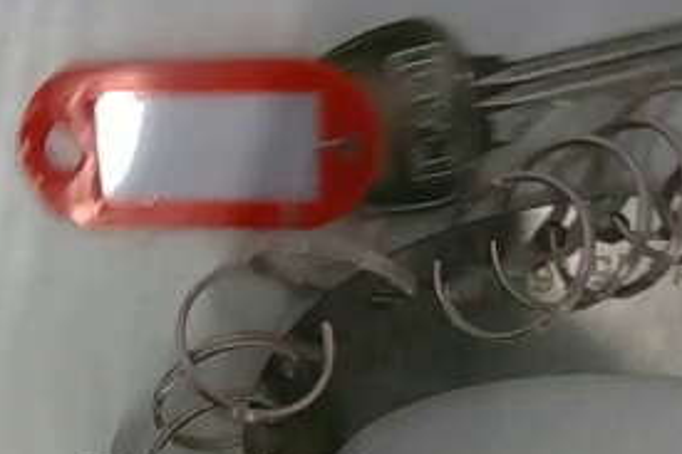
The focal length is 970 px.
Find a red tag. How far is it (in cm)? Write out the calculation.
Location: (164, 145)
Edges: (21, 142), (380, 142)
Size in pixels = 380 − 21 = 359 px
Actual size ≈ 4.9 cm
Distance from the camera = focal length × actual size / size in pixels = 970 × 4.9 / 359 = 13.2 cm
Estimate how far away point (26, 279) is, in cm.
14.2
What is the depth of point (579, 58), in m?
0.122
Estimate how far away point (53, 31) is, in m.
0.127
